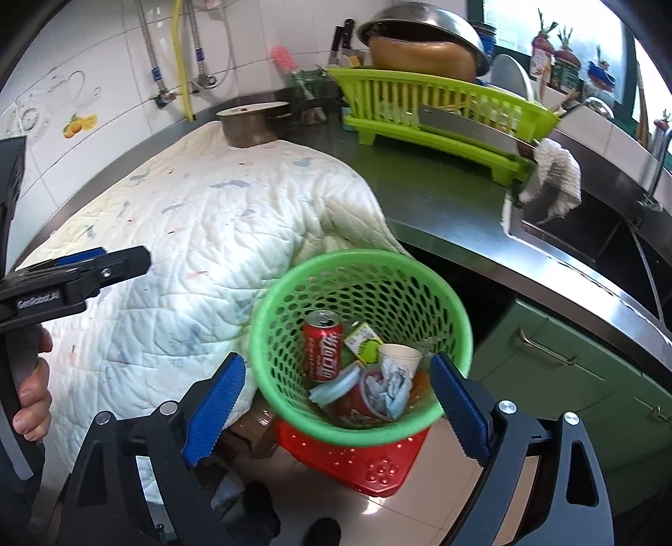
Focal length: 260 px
From the camera's point of view, which is nearer: the lime dish rack at x=392, y=134 or the cleaver at x=466, y=126?
cleaver
Give me the range from the camera to the spot at x=131, y=307. [cm] Just the number.
25.5
closer to camera: the spot at x=463, y=408 or the paper cup at x=399, y=357?
spot at x=463, y=408
From this vantage point, how far off is the green carton at x=363, y=342, in cm? Just the number.
43.4
Looking at this photo, what's the depth of the pot at x=250, y=124, in cm? Just the number.
49.4
For this image, is the red cola can at x=321, y=351 less than 20 centimeters away from the camera? (Y/N)
N.
How far from the camera would you say the spot at x=250, y=355 is, in cm? Just the number.
28.6
Identify whichever of the spot at x=185, y=166 and the lid at x=336, y=387 lies farther from the camera.
spot at x=185, y=166
